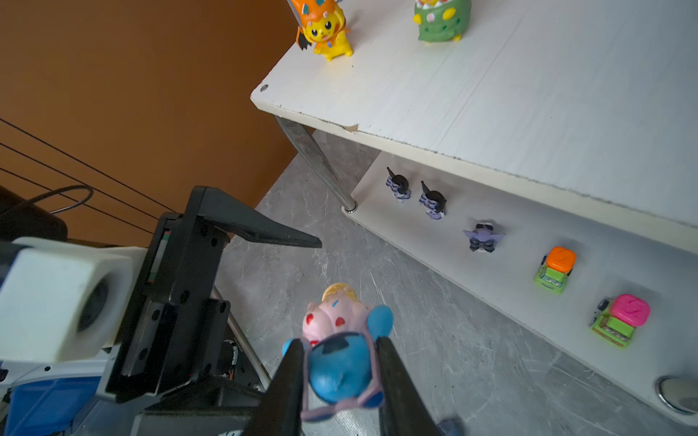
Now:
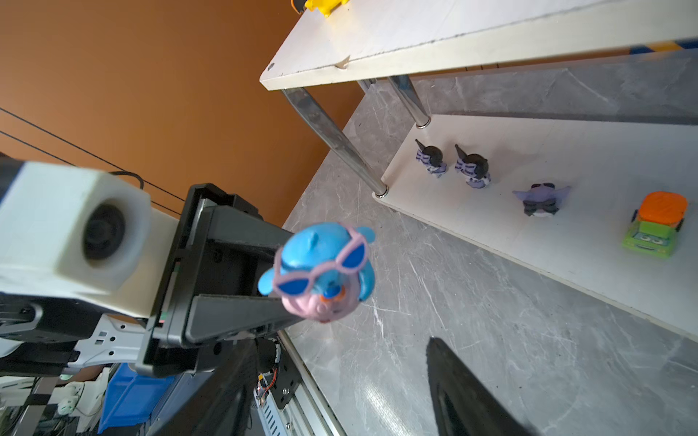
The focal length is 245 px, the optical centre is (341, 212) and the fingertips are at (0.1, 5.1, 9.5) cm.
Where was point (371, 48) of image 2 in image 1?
[380, 129]
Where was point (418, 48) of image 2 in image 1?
[422, 151]
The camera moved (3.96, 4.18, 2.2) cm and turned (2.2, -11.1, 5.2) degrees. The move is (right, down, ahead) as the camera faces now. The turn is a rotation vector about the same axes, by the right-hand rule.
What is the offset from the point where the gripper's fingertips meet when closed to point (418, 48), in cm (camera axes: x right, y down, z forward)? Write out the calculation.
Match in image 1: (422, 151)
Lens distortion: small
Corrected for the turn = (422, 151) rotated by (-2.2, 11.1, -5.2) degrees = (472, 146)
Shift in y = 146 - 48 = 98 px
Pixels from centre = 146 - 212 = -66 px
Depth = (focal length * move down - pixels from centre * move ahead) / shift = (245 * 4.18 - (-66) * 2.2) / 98 = (1024.1 - (-145.2)) / 98 = 1169.3 / 98 = 11.9 cm
Right of the camera: about 3.7 cm
Down from the camera: about -7.5 cm
Offset = (right, down, depth) - fingertips = (3.7, -7.5, 11.9) - (0.1, 5.1, 9.5) = (3.6, -12.6, 2.4) cm
Between the fingers? no
